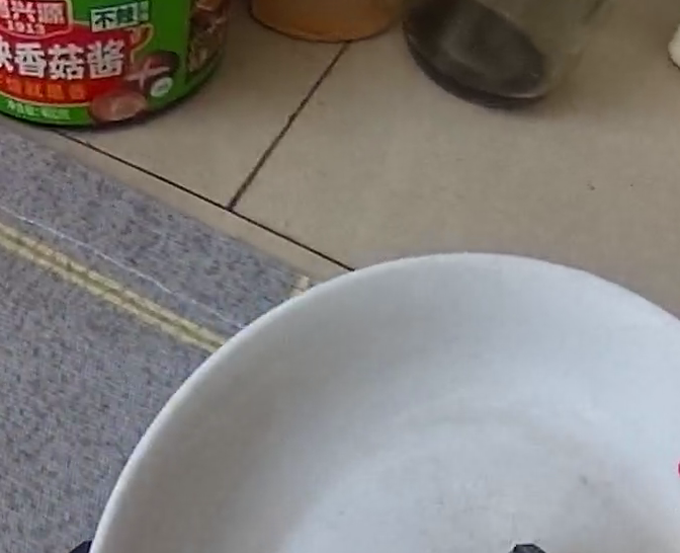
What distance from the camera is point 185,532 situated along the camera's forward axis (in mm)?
134

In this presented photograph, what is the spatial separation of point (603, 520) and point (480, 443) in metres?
0.038

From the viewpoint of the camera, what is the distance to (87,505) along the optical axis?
17.1 centimetres

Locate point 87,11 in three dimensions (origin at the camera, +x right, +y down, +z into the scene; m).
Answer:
(-0.068, -0.074, 0.190)

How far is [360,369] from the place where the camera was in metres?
0.159

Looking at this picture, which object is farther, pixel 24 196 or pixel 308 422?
pixel 24 196

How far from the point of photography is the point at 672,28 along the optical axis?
0.349m

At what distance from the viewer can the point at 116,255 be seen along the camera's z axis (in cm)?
20.8

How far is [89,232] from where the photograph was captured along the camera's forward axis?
0.211 meters

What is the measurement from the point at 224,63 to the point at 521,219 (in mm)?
118

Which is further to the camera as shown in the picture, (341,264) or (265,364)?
(341,264)

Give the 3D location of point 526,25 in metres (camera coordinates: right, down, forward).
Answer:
(0.064, -0.088, 0.246)

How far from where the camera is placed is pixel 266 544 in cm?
14.6

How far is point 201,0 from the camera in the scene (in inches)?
8.40

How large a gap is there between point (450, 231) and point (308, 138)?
0.057m

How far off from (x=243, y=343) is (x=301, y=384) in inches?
0.63

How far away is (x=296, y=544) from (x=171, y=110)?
15.5 cm

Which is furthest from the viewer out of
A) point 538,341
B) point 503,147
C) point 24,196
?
point 503,147

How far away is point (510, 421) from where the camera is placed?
0.562ft

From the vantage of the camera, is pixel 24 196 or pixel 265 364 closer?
pixel 265 364

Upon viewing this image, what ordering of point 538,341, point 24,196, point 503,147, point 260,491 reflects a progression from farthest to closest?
1. point 503,147
2. point 24,196
3. point 538,341
4. point 260,491

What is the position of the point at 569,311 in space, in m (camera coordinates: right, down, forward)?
(0.053, 0.007, 0.170)

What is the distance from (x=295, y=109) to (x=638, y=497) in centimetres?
16.6
